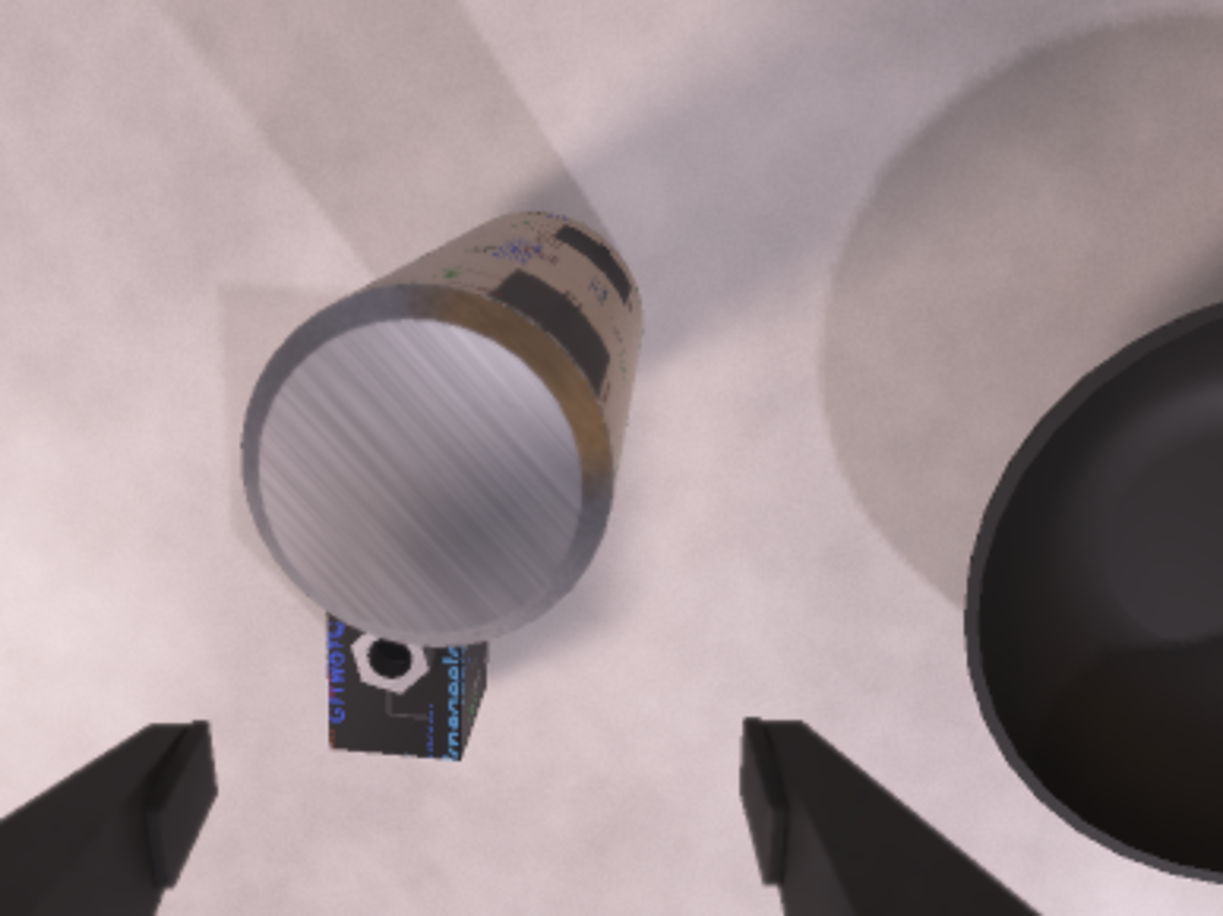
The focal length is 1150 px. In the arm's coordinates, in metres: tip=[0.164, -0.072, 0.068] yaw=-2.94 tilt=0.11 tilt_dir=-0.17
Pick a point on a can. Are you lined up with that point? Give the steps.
Can: pixel (450, 434)
Going straight down, the gripper lands at: (582, 426)
Error right in the picture: about -0.006 m
Error up in the picture: about 0.034 m
Picture right, in the arm's axes = (cos(yaw), sin(yaw)) = (cos(-2.94), sin(-2.94)) = (-0.980, -0.200)
Picture up, in the arm's axes = (-sin(yaw), cos(yaw)) = (0.200, -0.980)
Move = error right * picture right + error up * picture up = -0.006 * (-0.980, -0.200) + 0.034 * (0.200, -0.980) = (0.013, -0.032) m
Target = tip + move = (0.164, -0.072) + (0.013, -0.032) = (0.177, -0.104) m
Distance to move = sqrt(0.013^2 + (-0.032)^2) = 0.035 m
Lined up (within 0.02 m)? 0.035 >= 0.02, so no
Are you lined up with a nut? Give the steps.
Nut: pixel (387, 668)
Going straight down, the gripper lands at: (582, 426)
Error right in the picture: about -0.042 m
Error up in the picture: about -0.047 m
Picture right, in the arm's axes = (cos(yaw), sin(yaw)) = (cos(-2.94), sin(-2.94)) = (-0.980, -0.200)
Picture up, in the arm's axes = (-sin(yaw), cos(yaw)) = (0.200, -0.980)
Move = error right * picture right + error up * picture up = -0.042 * (-0.980, -0.200) + (-0.047) * (0.200, -0.980) = (0.032, 0.054) m
Target = tip + move = (0.164, -0.072) + (0.032, 0.054) = (0.196, -0.018) m
Distance to move = sqrt(0.032^2 + 0.054^2) = 0.063 m
Lined up (within 0.02 m)? 0.063 >= 0.02, so no
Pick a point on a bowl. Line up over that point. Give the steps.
Bowl: pixel (1189, 595)
Going straight down, the gripper lands at: (582, 426)
Error right in the picture: about 0.150 m
Error up in the picture: about -0.040 m
Picture right, in the arm's axes = (cos(yaw), sin(yaw)) = (cos(-2.94), sin(-2.94)) = (-0.980, -0.200)
Picture up, in the arm's axes = (-sin(yaw), cos(yaw)) = (0.200, -0.980)
Move = error right * picture right + error up * picture up = 0.150 * (-0.980, -0.200) + (-0.040) * (0.200, -0.980) = (-0.155, 0.009) m
Target = tip + move = (0.164, -0.072) + (-0.155, 0.009) = (0.009, -0.063) m
Distance to move = sqrt((-0.155)^2 + 0.009^2) = 0.155 m
Lined up before the move (within 0.02 m)? 0.155 >= 0.02, so no
